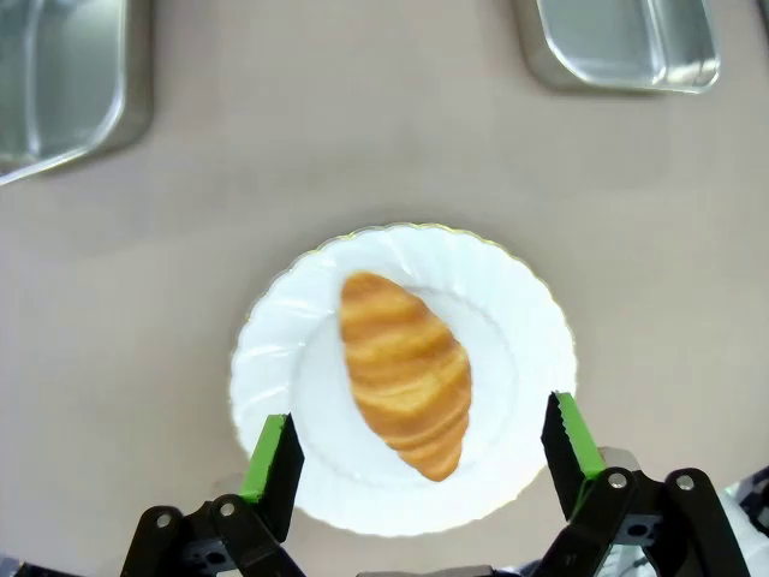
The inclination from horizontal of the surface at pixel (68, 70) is 1°.
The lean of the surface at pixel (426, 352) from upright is 51°.
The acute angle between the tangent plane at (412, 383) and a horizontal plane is 18°.
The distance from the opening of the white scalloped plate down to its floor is 0.4 inches.
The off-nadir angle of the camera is 13°.
